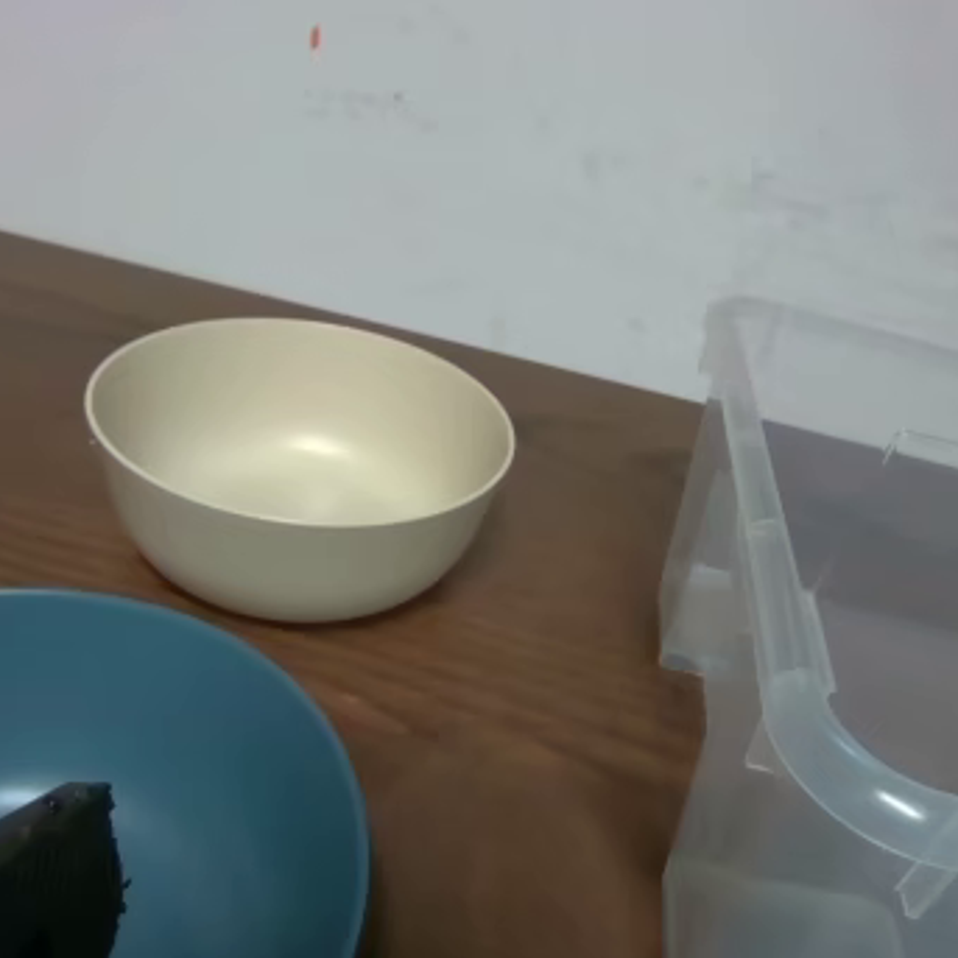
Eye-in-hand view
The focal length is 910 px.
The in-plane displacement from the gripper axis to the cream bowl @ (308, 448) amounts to 11 cm left and 10 cm down.
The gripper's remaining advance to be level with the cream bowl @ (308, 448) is 34 cm.
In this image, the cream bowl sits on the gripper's left.
